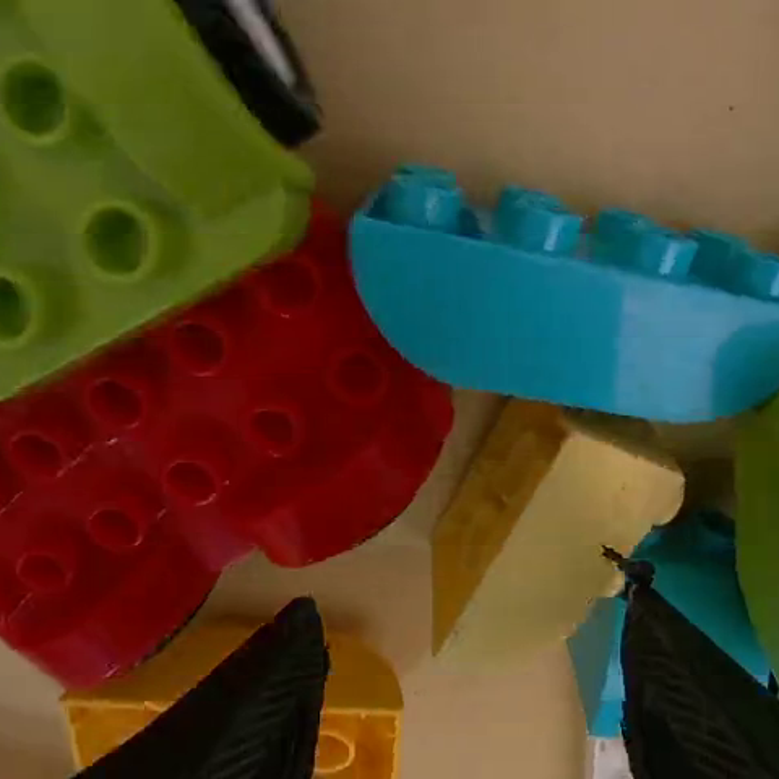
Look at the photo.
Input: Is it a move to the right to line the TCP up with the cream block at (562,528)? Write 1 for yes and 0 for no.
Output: 1
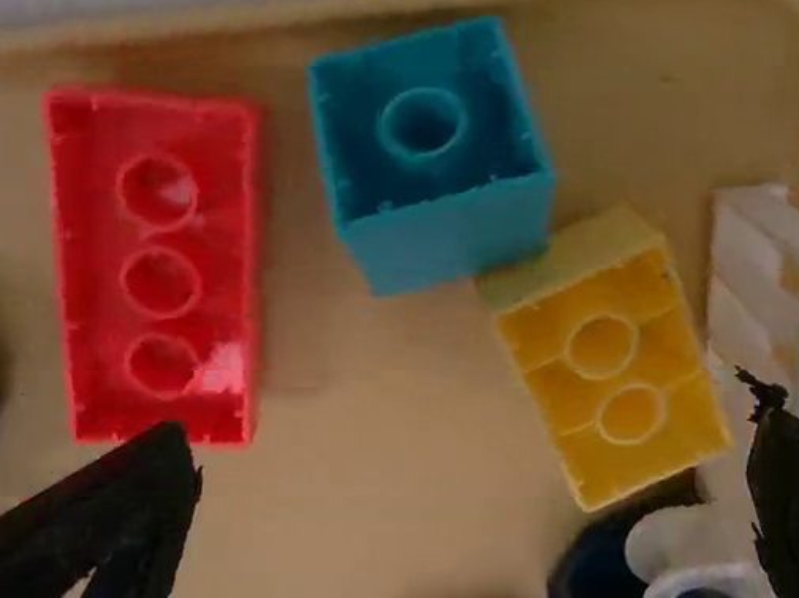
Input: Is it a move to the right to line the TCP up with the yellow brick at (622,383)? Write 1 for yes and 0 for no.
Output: 1
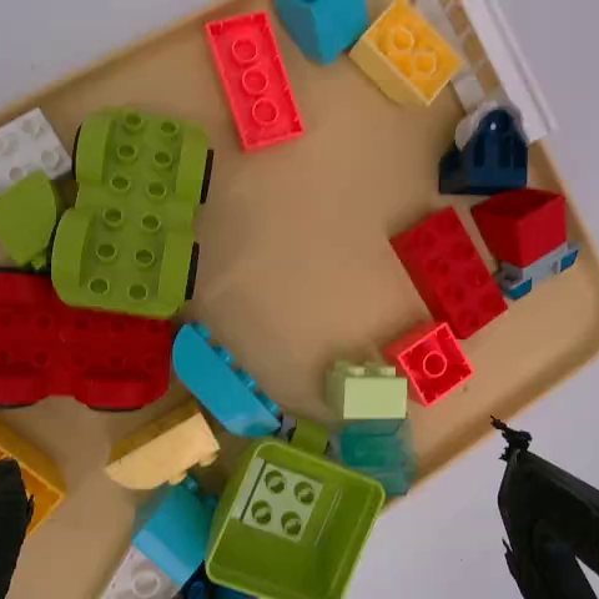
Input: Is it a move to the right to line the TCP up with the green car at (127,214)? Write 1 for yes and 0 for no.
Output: 0
